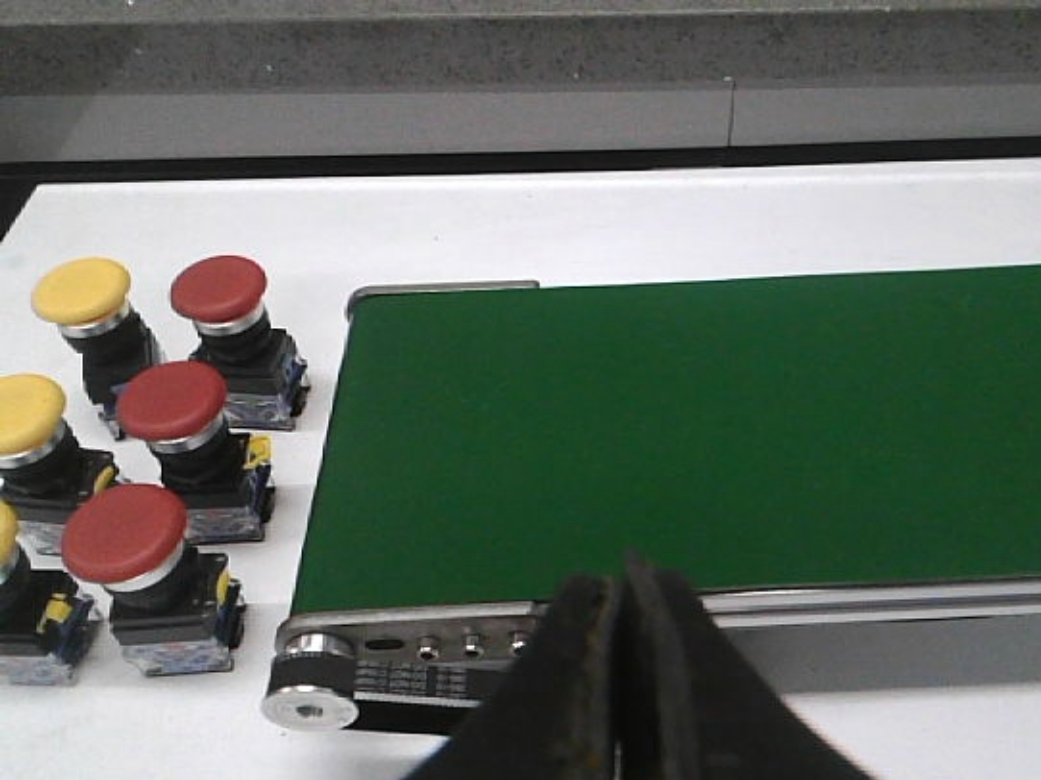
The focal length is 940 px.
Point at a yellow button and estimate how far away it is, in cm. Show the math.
Position in the image: (79, 292)
Endpoints: (33, 292), (127, 292)
Size in the image = 127 - 33 = 94 px
Real size ≈ 3.7 cm
Distance = focal length * real size / size in the image = 940 * 3.7 / 94 = 37.0 cm
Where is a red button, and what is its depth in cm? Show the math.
Position in the image: (121, 536)
Endpoints: (64, 534), (183, 534)
Size in the image = 183 - 64 = 119 px
Real size ≈ 3.7 cm
Distance = focal length * real size / size in the image = 940 * 3.7 / 119 = 29.2 cm
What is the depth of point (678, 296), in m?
0.39
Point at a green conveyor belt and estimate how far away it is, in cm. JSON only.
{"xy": [957, 423], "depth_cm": 33.8}
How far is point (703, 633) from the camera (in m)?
0.09
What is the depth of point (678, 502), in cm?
31.7
